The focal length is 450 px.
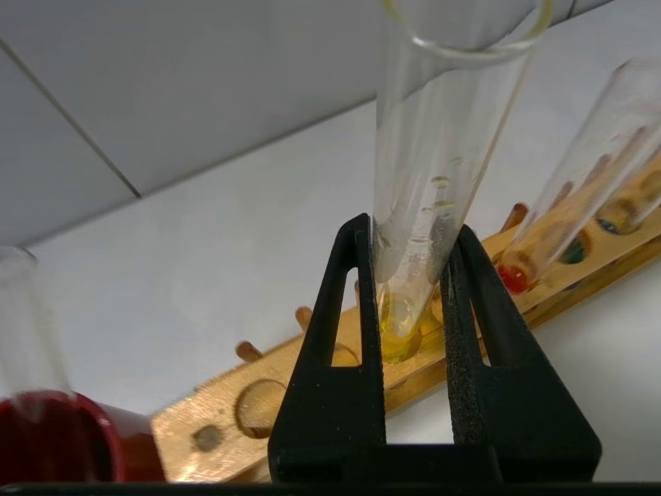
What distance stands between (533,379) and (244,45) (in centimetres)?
26.1

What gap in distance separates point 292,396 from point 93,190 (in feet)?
0.96

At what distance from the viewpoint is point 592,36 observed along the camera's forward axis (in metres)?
0.36

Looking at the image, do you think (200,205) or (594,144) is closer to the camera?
(594,144)

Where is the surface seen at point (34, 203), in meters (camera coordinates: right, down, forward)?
(-0.195, -0.029, 0.308)

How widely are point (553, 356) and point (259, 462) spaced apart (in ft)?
0.58

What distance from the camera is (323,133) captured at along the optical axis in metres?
0.34

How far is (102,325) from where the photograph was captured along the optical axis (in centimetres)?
29.6

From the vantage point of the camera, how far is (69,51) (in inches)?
9.40

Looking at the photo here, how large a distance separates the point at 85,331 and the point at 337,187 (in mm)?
190

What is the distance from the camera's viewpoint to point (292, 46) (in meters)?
0.29

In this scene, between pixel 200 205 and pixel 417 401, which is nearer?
pixel 417 401

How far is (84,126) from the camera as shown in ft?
0.91

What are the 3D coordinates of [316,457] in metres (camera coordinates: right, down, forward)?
(-0.002, 0.032, 0.069)

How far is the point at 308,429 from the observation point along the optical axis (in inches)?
2.84

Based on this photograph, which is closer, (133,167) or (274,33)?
(274,33)

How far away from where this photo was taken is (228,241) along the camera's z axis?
312 mm
